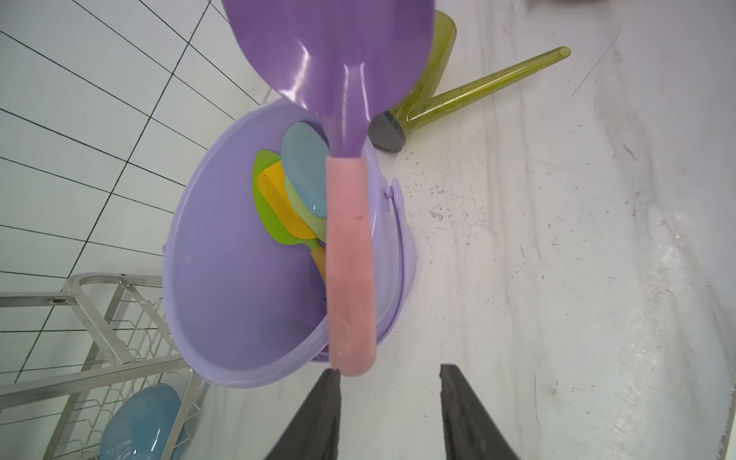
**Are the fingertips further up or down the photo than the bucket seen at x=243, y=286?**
The fingertips are further down in the photo.

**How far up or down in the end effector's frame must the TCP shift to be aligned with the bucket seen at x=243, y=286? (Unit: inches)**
Go 2.7 inches down.

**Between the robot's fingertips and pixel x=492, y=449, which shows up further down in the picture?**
In the picture, pixel x=492, y=449 appears further down.

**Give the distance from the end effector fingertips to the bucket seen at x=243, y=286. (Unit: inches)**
Looks like 8.0 inches.

